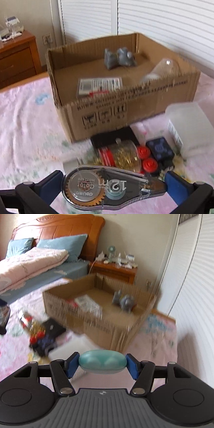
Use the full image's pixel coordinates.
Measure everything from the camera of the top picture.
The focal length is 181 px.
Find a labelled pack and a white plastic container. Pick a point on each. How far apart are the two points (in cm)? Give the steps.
Labelled pack: at (99, 85), depth ≈ 33.8 cm
White plastic container: at (192, 128), depth ≈ 25.2 cm
Gap across the image ≈ 16.7 cm
Depth gap = 33.8 - 25.2 = 8.6 cm
Distance = √(gap across the image² + depth gap²) = √(16.7² + 8.6²) = 18.8 cm
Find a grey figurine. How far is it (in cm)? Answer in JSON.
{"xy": [120, 58], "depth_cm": 39.7}
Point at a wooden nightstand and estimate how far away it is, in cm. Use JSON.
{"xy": [3, 62], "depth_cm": 88.9}
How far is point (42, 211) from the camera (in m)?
0.070
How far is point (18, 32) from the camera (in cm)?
100.5
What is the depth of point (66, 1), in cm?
107.4
